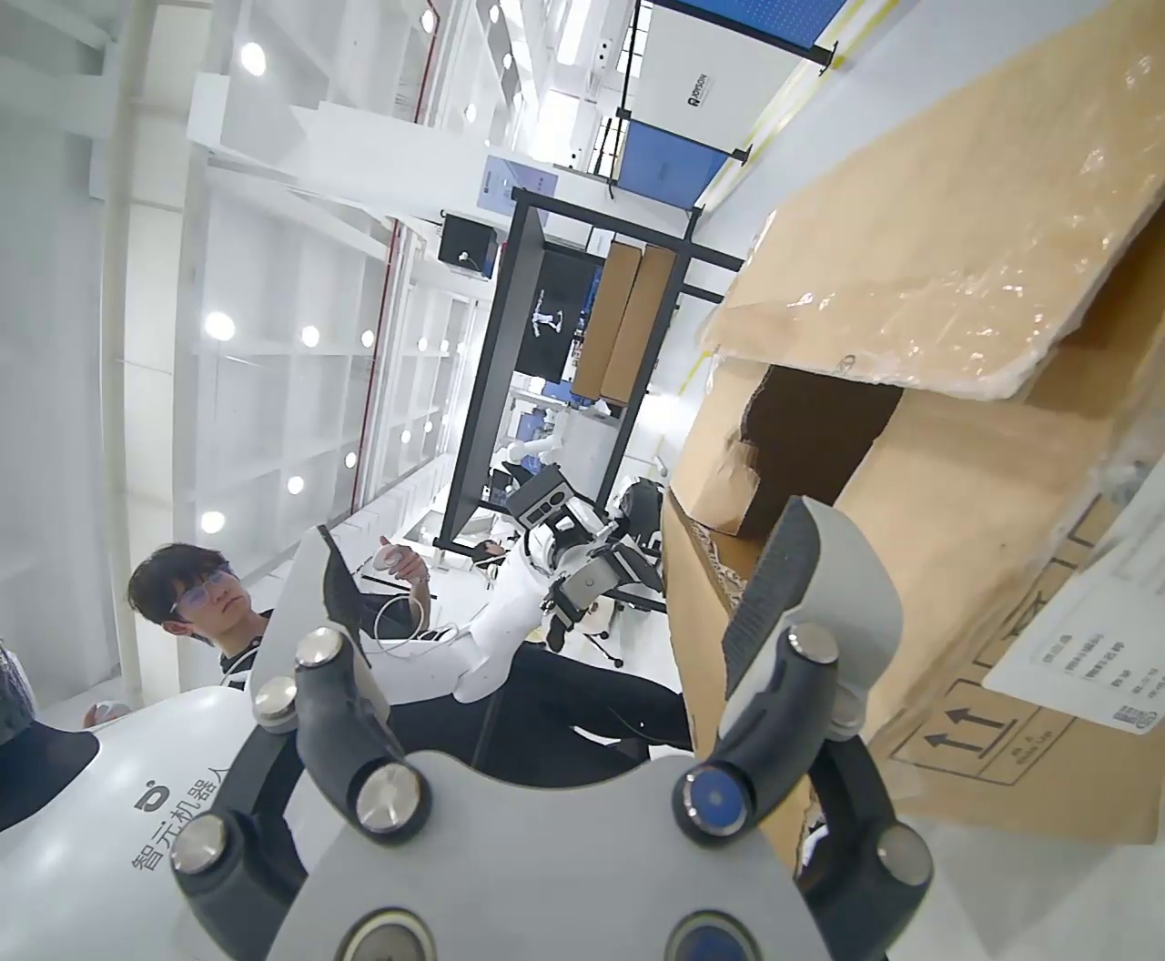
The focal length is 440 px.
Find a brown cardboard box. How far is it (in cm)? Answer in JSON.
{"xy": [621, 265], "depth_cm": 84.3}
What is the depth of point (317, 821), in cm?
33.4
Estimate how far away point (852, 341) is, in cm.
15.2
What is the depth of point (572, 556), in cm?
46.0
